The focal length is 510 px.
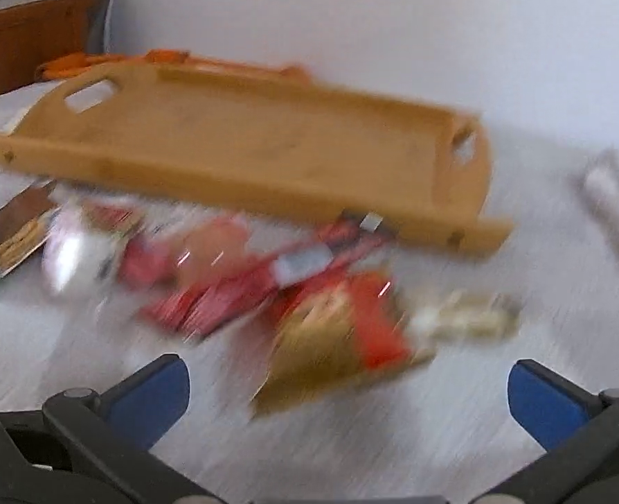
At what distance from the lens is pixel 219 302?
0.656 ft

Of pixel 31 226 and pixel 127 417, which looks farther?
pixel 31 226

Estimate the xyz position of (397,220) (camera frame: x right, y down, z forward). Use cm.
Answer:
(5.0, -1.8, 28.8)

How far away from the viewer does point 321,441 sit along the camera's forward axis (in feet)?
0.620

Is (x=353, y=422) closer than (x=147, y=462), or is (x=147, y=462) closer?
(x=147, y=462)

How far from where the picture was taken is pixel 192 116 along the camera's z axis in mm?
438

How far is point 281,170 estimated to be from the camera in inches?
14.00

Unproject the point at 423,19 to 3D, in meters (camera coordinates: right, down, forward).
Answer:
(0.123, -0.257, 0.522)

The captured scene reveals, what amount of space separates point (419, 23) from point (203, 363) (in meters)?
0.463

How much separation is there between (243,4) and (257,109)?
273 mm

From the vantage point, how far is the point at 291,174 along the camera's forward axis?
13.84 inches

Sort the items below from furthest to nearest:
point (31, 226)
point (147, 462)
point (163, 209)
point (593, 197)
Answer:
point (593, 197) → point (163, 209) → point (31, 226) → point (147, 462)

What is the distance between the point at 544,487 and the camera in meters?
0.059

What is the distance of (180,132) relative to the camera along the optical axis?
15.98 inches

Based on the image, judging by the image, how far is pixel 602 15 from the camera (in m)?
0.411

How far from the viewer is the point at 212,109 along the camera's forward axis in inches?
18.06

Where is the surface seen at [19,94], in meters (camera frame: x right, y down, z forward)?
(-0.379, -0.198, 0.571)

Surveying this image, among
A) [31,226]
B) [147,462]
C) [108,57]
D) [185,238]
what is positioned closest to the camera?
[147,462]

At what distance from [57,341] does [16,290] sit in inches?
1.96

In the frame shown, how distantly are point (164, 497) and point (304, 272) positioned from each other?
0.544 ft

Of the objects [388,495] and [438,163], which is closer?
[388,495]

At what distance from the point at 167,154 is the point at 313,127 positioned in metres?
0.135

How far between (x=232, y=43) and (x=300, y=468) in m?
0.636
